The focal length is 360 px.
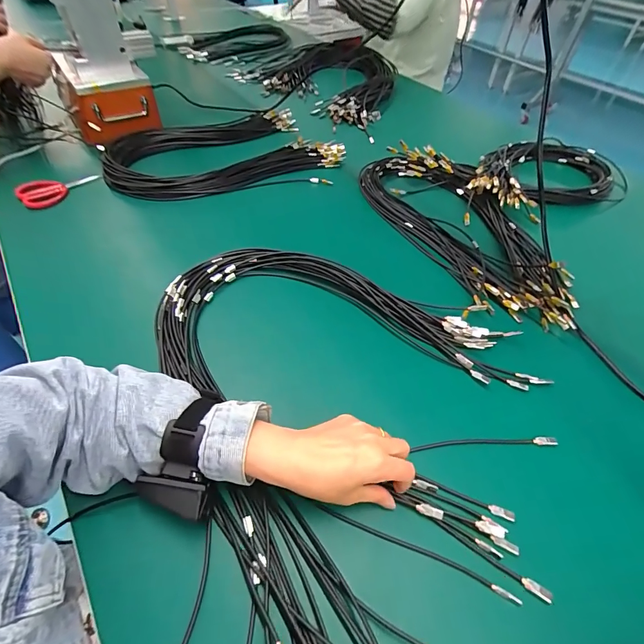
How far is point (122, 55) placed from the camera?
80.9cm

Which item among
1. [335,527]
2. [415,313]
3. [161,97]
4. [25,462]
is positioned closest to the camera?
[25,462]

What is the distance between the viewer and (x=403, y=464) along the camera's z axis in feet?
1.08

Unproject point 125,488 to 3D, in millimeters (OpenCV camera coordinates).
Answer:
(-185, 157, 344)

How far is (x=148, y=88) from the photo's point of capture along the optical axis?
0.83m

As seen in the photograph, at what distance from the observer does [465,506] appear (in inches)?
14.02

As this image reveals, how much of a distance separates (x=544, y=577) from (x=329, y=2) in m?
2.32

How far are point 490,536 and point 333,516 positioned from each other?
147 mm

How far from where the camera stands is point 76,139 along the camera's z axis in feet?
2.60

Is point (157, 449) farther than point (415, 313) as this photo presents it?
No

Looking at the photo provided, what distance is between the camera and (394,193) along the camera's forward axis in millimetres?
731

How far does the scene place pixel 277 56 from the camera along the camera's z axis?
4.299 ft

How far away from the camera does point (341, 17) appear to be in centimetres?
181.5

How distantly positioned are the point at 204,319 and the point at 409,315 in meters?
0.29

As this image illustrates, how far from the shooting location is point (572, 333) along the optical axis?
508 mm

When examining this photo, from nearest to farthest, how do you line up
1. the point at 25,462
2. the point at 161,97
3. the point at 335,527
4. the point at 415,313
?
the point at 25,462 < the point at 335,527 < the point at 415,313 < the point at 161,97

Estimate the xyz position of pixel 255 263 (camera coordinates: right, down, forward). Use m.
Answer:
(-0.104, -0.092, 0.571)

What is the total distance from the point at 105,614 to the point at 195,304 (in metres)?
0.34

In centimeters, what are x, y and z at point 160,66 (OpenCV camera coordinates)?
(-42.1, -66.8, 95.0)

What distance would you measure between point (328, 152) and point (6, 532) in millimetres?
838

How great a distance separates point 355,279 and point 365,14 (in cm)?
119.7

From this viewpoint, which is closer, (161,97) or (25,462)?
(25,462)

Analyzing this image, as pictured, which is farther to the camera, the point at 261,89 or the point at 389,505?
the point at 261,89
